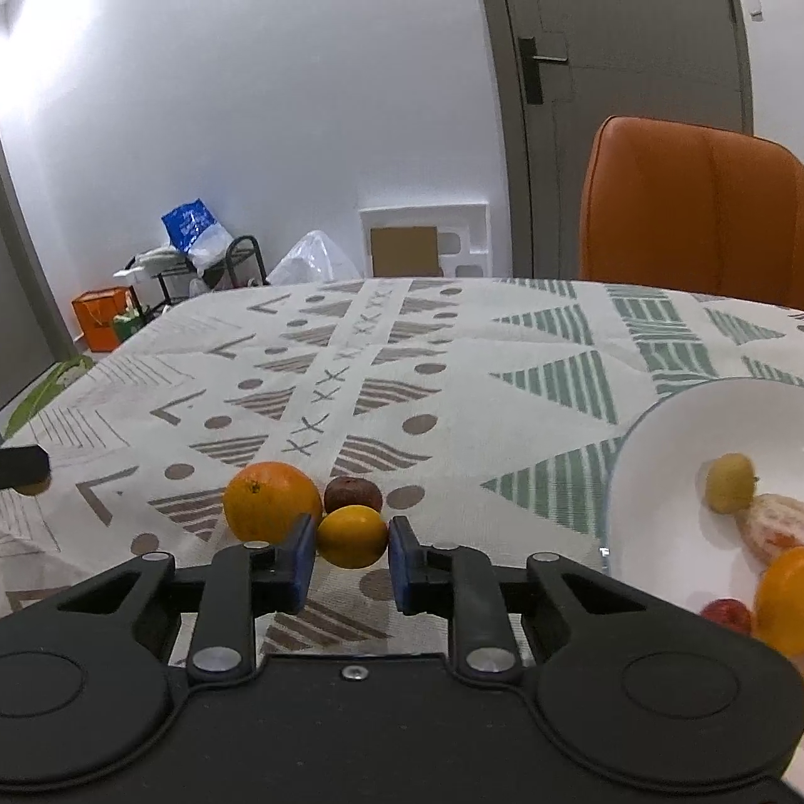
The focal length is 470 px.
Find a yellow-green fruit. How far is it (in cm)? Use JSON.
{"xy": [732, 473], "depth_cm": 15.0}
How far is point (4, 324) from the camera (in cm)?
206.4
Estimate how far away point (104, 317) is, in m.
2.183
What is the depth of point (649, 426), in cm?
17.0
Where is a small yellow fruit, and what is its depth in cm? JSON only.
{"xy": [353, 532], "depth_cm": 12.8}
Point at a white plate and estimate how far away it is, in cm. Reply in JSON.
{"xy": [673, 549], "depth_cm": 15.0}
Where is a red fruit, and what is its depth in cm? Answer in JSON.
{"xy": [729, 614], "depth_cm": 10.7}
